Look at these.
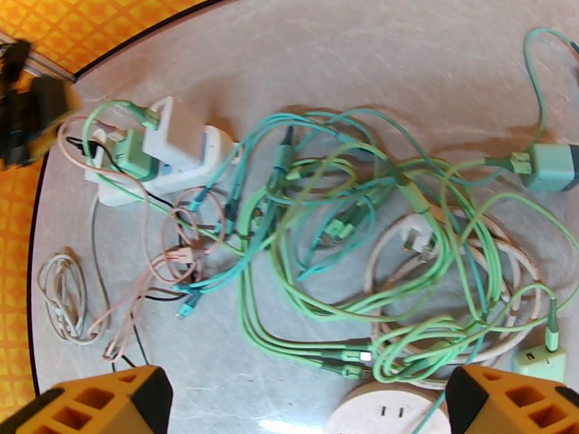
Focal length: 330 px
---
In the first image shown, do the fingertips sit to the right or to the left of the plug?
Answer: left
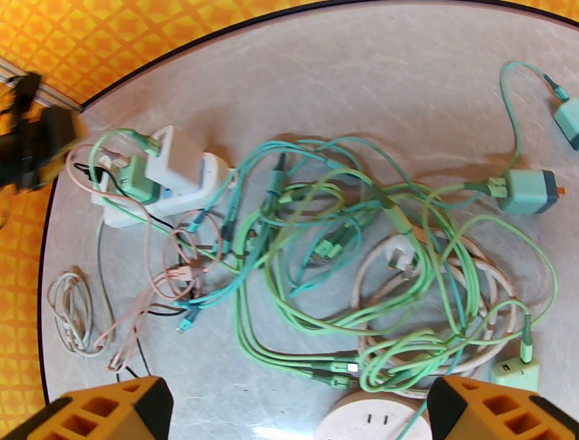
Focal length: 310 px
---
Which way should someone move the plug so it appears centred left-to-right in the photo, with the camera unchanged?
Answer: left
